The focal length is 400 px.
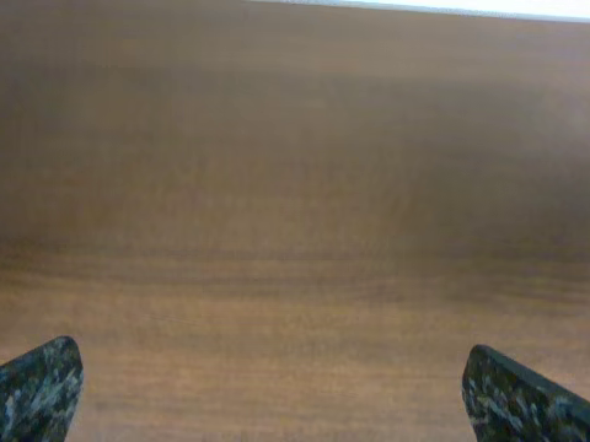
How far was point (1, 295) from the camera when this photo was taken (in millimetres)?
319

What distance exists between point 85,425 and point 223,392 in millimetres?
100

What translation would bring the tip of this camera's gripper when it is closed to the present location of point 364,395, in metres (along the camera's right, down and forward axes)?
(0.058, 0.101, 0.213)

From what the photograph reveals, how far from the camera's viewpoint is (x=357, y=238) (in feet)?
1.23

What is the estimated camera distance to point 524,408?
0.08 m

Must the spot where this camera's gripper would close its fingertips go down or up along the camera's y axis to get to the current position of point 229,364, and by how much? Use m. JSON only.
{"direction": "down", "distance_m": 0.078}

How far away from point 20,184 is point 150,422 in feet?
0.84

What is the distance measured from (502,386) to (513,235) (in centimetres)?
35.2

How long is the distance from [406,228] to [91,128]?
338 mm

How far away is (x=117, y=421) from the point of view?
0.929 ft

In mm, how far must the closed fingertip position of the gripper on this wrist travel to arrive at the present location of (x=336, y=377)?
238

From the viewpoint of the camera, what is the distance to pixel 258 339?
12.66 inches

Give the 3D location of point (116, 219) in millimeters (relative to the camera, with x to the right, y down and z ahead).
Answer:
(-165, -2, 362)

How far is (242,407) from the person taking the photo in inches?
11.65

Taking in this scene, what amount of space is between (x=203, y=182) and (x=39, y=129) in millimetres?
186

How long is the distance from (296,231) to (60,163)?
24.4 cm

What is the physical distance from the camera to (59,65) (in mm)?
451

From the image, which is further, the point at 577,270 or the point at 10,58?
the point at 10,58

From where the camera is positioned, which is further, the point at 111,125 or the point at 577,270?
the point at 111,125

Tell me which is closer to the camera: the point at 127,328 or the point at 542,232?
the point at 127,328

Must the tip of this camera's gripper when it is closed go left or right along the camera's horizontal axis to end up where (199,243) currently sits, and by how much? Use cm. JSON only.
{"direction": "left", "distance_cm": 8.2}

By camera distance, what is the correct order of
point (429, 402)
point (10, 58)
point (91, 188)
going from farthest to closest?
point (10, 58)
point (91, 188)
point (429, 402)

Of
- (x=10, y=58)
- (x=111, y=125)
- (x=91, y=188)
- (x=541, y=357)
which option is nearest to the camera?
(x=541, y=357)

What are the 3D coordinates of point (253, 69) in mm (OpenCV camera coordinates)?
(-49, -181, 475)

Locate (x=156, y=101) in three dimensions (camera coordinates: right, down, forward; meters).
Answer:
(-0.154, -0.133, 0.437)

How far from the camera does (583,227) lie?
0.40 metres

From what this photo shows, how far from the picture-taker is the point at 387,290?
0.35 metres
